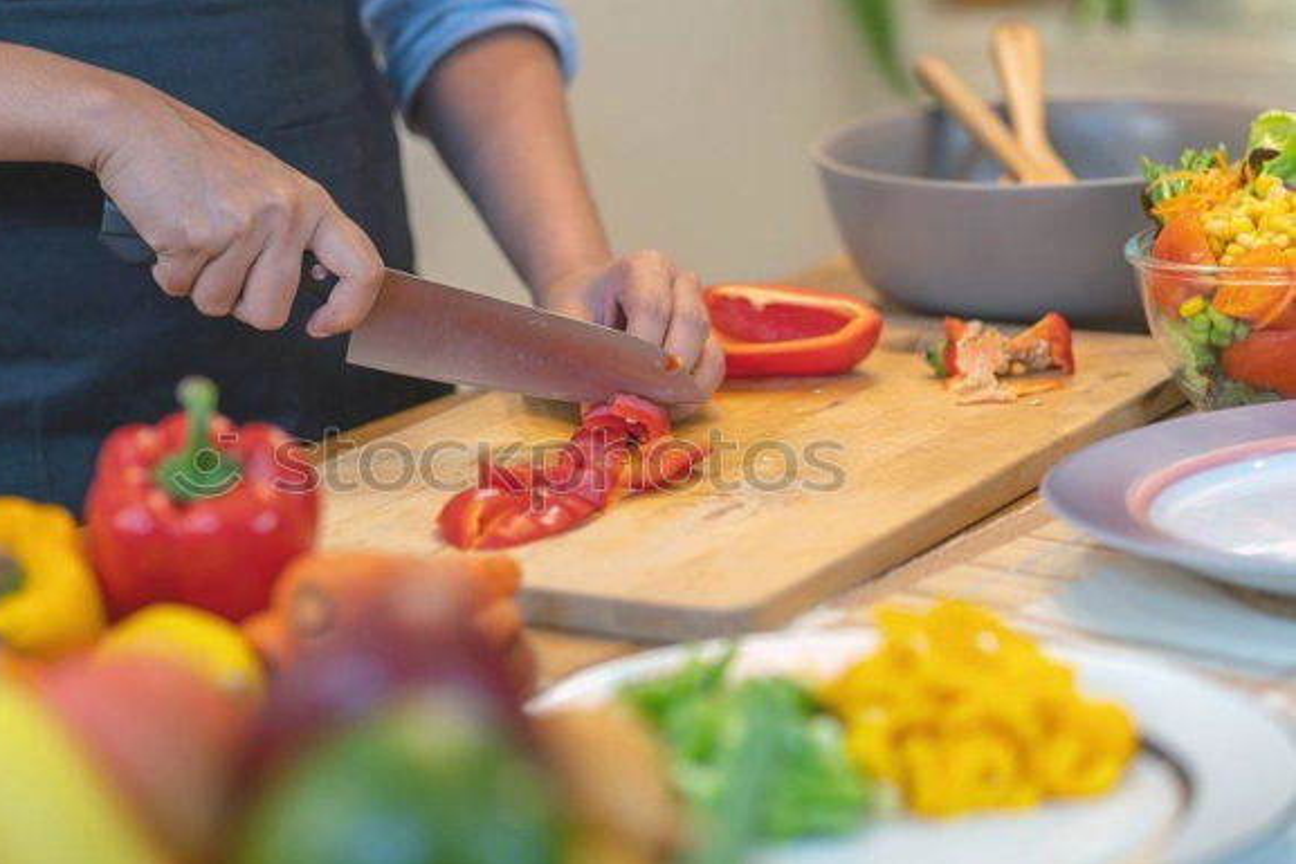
What distance separates the banana from the camera in meters? Roughly is fine. 0.9 m
At what distance from the camera does the kitchen knife appear in meters? Roughly is fine. 1.7 m
Is distance camera to the gray ceramic bowl at <996, 225> smaller than 1 m? True or false? false
Of point <403, 313> and point <414, 764>, which one is farther from the camera? point <403, 313>
